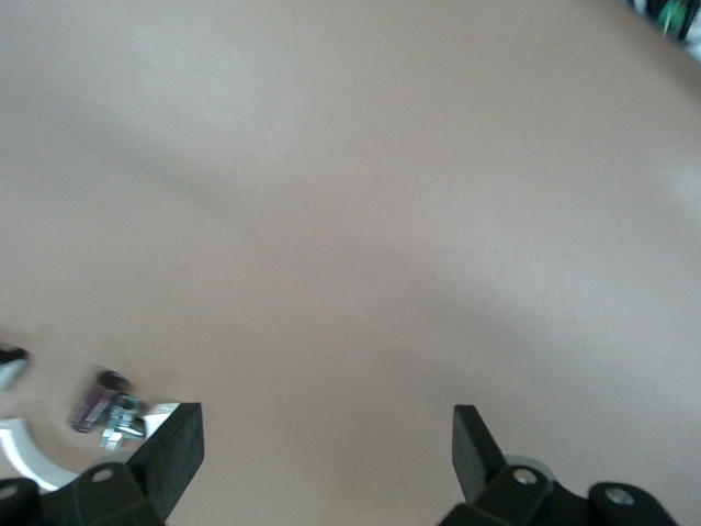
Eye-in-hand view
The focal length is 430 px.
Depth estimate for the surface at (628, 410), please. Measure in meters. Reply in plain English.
In this image, the depth of the surface at (628, 410) is roughly 0.475 meters.

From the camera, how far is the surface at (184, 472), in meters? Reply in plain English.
In camera coordinates, the surface at (184, 472) has a depth of 0.133 meters.

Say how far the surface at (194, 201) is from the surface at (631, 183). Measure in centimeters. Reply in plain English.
In the real scene, the surface at (194, 201) and the surface at (631, 183) are separated by 44.1 centimeters, point to point.

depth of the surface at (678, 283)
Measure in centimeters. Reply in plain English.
In this image, the depth of the surface at (678, 283) is roughly 44.7 centimeters.

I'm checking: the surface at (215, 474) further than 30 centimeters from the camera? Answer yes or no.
yes

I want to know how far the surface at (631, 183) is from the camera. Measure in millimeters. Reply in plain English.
Relative to the camera, the surface at (631, 183) sits at a depth of 427 millimeters.

